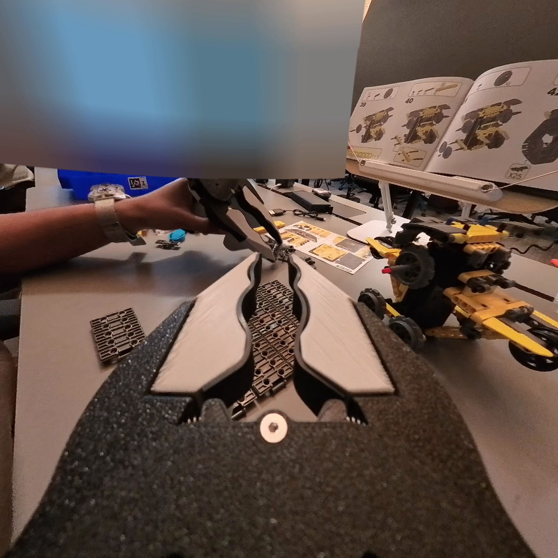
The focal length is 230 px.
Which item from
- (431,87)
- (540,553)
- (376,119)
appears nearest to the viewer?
(540,553)

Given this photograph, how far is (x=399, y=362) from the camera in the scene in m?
0.071

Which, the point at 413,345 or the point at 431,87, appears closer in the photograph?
the point at 413,345

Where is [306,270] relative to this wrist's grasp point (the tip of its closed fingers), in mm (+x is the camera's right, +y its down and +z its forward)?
(14, 10, -36)

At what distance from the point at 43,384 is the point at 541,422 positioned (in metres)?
0.405

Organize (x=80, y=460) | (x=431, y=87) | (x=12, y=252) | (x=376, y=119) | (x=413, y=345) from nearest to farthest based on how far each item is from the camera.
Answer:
(x=80, y=460) → (x=413, y=345) → (x=12, y=252) → (x=431, y=87) → (x=376, y=119)

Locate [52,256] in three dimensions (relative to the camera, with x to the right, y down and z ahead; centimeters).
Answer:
(-28.8, -2.9, 29.8)

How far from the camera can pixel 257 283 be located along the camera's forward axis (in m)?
0.128

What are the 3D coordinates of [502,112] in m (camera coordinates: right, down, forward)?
(0.277, -0.205, 0.289)

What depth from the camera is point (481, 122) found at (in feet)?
0.996

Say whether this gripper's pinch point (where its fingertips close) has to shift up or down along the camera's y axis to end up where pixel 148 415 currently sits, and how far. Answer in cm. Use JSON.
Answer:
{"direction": "down", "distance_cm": 4.8}

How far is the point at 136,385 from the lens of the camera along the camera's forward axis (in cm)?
6.4

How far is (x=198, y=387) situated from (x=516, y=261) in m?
0.632

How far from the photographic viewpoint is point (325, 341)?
0.078 metres

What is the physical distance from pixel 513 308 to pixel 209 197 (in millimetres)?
312

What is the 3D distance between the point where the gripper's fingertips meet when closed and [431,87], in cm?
41.3

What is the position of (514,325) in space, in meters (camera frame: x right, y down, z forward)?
(0.184, 0.036, 0.183)

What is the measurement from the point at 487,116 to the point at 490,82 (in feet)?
0.138

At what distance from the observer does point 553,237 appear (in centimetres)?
292.8

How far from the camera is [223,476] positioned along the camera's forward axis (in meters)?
0.045

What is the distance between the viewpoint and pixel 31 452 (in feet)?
0.487

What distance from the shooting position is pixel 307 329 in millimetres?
83

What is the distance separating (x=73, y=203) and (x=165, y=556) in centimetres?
67.7

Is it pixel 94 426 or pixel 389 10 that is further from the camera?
pixel 389 10

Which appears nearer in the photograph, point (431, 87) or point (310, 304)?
point (310, 304)

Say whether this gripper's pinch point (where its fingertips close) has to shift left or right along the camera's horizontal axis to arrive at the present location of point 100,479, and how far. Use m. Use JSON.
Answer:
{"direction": "left", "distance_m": 0.036}

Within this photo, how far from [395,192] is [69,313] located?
2.250 metres
